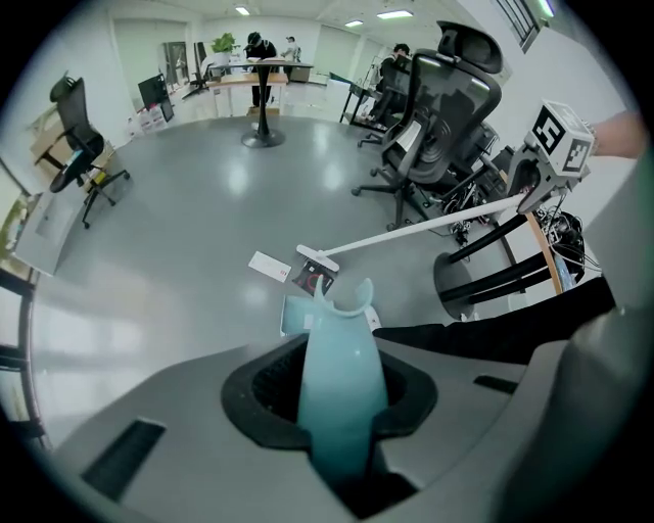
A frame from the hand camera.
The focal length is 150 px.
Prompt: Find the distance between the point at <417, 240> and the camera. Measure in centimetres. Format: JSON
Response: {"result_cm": 114.6}

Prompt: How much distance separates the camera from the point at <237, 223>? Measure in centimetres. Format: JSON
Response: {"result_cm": 82.9}

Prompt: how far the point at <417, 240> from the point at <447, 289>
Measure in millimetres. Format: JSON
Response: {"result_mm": 458}

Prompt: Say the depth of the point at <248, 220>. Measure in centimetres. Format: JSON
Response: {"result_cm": 85.5}

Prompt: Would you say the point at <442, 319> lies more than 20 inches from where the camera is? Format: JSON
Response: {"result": true}

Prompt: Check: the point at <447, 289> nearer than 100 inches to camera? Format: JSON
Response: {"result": true}

